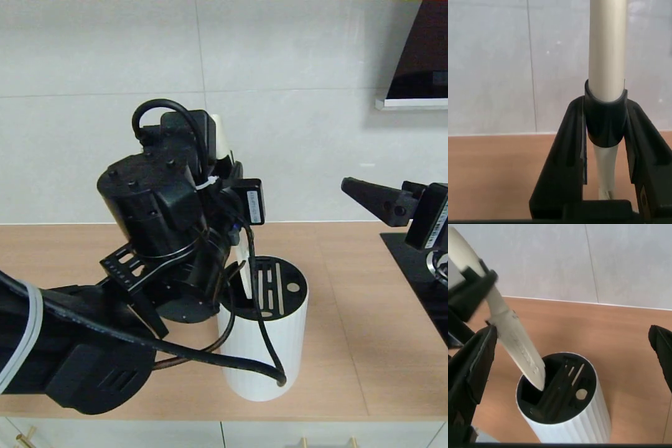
Next: depth of the spot at <471, 138> minus depth of the spot at <452, 191>. Answer in mm.
162 millimeters farther.
Please tell me the depth of the spot at <494, 95> as seen from the camera. Answer in mm.
Roughly 646 millimeters from the viewpoint.
Where along the depth axis is the wood counter at pixel <472, 174>, counting from the camera in mm?
544 millimeters or so.
Quick one: depth of the spot at <484, 95> in mm?
Roughly 646 millimeters.
Is the tiled wall at pixel <465, 62> or the spot at <470, 128> the nearer one?
The tiled wall at pixel <465, 62> sits closer.
